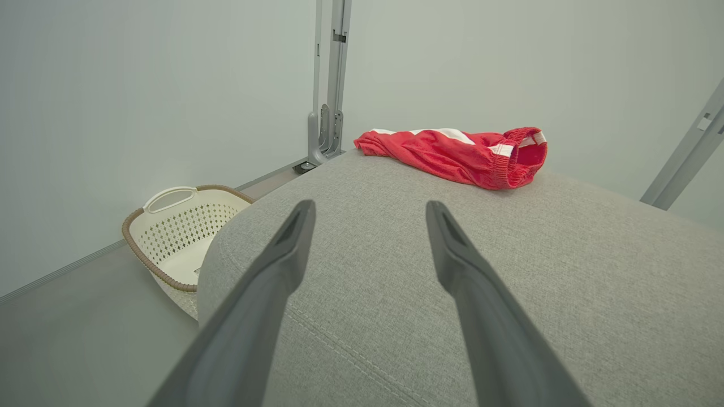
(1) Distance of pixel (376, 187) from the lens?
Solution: approximately 375 mm
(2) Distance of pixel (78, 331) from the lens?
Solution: approximately 466 mm
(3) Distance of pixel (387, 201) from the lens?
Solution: approximately 349 mm
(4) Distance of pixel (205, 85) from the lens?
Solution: approximately 620 mm
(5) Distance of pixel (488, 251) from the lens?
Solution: approximately 289 mm
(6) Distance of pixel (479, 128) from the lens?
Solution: approximately 825 mm
